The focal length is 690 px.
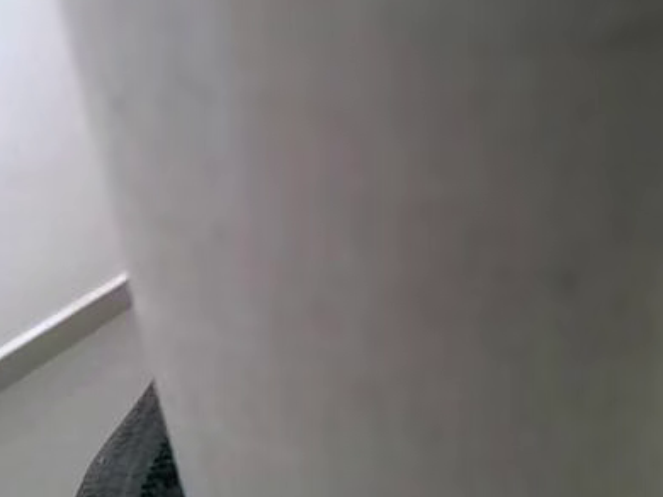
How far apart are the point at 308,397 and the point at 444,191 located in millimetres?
19

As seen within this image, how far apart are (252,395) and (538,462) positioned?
0.02m

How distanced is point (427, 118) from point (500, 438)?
0.02m

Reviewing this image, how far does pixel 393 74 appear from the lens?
37 millimetres

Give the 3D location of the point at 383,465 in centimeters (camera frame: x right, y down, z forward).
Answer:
(0.4, 1.6, 5.0)

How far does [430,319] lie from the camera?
4.3cm

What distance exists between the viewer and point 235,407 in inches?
2.16

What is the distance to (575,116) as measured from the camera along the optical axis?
37 millimetres

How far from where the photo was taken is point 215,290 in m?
0.05

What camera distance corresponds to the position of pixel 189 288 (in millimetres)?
50

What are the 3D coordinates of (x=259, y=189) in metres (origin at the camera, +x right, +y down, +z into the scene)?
(-0.004, -0.004, 0.042)

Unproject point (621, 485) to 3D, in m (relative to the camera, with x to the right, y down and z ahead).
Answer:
(0.022, 0.018, 0.053)

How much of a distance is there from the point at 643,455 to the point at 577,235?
0.02m

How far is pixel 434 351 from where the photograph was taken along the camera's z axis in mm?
44

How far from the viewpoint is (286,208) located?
0.04 metres

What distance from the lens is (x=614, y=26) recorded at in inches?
1.34

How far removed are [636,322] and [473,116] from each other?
0.02 metres
